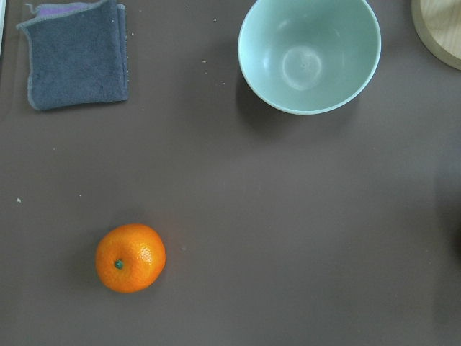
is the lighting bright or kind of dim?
it's fairly dim, with soft shadows on the table.

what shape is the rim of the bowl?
round, like a circle

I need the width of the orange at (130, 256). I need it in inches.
2.8 in

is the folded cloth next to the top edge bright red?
no, the folded cloth is a greyish blue.

